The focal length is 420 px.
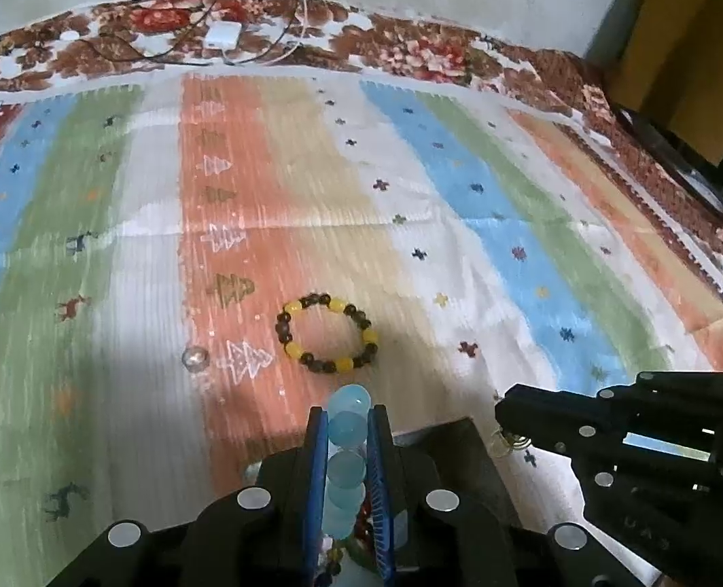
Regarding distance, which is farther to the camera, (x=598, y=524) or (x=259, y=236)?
(x=259, y=236)

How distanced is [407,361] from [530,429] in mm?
177

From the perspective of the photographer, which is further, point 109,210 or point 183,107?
point 183,107

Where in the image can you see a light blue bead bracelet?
[348,463]

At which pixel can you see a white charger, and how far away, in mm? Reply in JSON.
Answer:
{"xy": [224, 34], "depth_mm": 720}

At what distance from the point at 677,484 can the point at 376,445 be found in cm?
10.4

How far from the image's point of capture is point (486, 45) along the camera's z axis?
982 millimetres

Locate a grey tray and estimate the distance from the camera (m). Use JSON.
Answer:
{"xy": [465, 456], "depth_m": 0.229}

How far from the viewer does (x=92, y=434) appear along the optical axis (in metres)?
0.23

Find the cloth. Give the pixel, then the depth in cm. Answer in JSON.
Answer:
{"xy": [272, 177], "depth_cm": 45.8}

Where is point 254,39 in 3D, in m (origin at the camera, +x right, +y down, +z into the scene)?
(-0.216, -0.533, 0.736)

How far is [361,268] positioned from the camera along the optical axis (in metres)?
0.39

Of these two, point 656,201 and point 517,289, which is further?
point 656,201

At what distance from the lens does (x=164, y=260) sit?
0.34 metres

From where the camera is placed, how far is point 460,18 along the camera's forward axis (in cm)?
98.1

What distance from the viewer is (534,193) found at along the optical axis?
0.59m

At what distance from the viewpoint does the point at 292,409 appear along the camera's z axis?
0.28m

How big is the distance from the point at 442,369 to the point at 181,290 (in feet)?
0.75

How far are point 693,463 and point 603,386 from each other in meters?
0.29

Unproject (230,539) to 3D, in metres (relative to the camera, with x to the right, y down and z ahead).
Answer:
(-0.022, 0.042, 0.060)

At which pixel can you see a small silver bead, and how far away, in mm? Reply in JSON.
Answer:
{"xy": [195, 357], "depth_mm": 289}

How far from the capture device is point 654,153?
95.6cm
